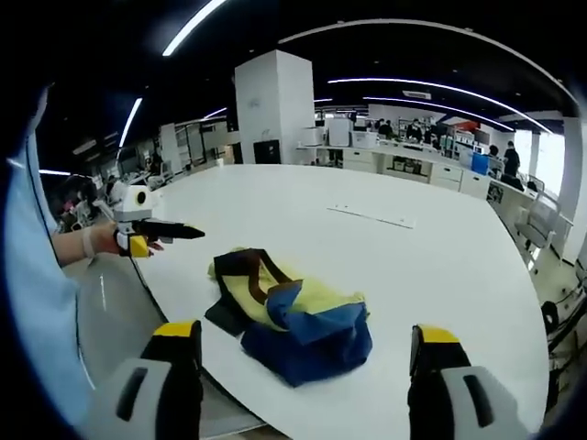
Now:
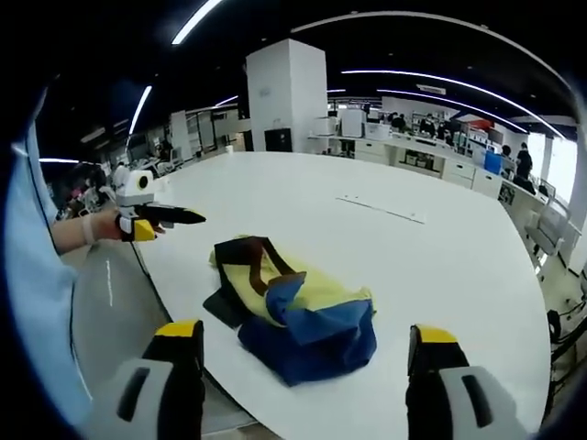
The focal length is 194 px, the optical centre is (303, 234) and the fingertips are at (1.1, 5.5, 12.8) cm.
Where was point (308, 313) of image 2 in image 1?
[307, 316]
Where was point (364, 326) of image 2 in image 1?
[359, 327]
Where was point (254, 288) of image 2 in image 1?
[254, 297]
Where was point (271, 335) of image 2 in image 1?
[272, 340]
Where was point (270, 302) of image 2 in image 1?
[271, 308]
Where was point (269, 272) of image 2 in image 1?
[267, 282]
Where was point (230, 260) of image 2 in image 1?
[229, 272]
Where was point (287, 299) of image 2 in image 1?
[286, 304]
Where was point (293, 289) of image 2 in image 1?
[292, 295]
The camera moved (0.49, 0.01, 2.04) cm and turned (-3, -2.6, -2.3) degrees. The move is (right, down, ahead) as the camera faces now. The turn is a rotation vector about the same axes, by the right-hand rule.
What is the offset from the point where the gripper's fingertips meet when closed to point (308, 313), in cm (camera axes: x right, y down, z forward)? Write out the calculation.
Same point in image 1: (307, 316)
Lens distortion: small
Without the rotation = (307, 316) rotated by (3, 2.6, 2.3) degrees = (313, 305)
Disparity in y = 305 - 313 = -8 px, too small to triangulate
Estimated depth ≈ 17.6 cm
Right of the camera ≈ 0.5 cm
Down from the camera ≈ 7.6 cm
Offset = (right, down, depth) - fingertips = (0.5, 7.6, 17.6) - (1.1, 5.5, 12.8) = (-0.6, 2.1, 4.8) cm
Is that point where the fingertips would close? no
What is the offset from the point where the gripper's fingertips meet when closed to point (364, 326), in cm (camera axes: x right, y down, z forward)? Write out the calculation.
Same point in image 1: (359, 327)
Lens distortion: too large to triangulate
Estimated depth ≈ 21.9 cm
Right of the camera ≈ 7.8 cm
Down from the camera ≈ 11.8 cm
Offset = (right, down, depth) - fingertips = (7.8, 11.8, 21.9) - (1.1, 5.5, 12.8) = (6.7, 6.3, 9.1) cm
Is that point where the fingertips would close? no
